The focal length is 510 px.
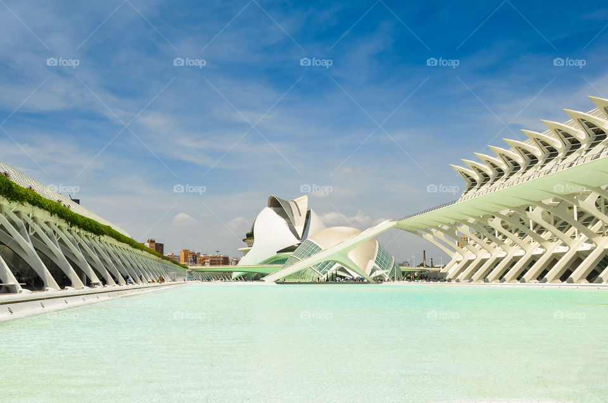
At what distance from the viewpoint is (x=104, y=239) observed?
3603cm

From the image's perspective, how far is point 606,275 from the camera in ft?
119

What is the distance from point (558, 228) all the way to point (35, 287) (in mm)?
49222

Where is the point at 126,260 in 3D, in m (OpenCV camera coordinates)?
(-13.87, 4.60, 39.50)

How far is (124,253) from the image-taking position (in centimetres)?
4181

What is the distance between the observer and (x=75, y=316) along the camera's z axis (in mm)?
11742

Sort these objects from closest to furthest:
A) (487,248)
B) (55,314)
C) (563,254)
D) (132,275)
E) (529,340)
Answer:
1. (529,340)
2. (55,314)
3. (132,275)
4. (563,254)
5. (487,248)

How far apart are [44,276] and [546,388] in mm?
18694

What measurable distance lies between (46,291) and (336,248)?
3634 cm

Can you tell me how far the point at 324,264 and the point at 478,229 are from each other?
17196 mm

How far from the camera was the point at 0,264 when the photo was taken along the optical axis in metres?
15.8

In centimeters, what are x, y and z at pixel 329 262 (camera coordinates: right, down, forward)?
(276, 677, 5578)

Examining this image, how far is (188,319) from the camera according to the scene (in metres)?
11.1

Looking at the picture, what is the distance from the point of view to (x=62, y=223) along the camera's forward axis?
25906mm

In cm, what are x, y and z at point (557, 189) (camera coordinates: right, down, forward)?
(1919, -91, 3838)

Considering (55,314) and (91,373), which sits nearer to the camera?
(91,373)

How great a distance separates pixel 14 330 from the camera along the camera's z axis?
8.73 m

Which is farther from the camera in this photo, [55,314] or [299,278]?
[299,278]

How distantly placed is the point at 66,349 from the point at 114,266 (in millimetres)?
27783

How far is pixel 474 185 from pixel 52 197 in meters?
49.7

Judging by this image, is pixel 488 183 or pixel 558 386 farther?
pixel 488 183

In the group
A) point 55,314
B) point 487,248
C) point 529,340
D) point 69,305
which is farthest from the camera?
point 487,248

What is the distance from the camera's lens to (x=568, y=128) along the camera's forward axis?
143ft
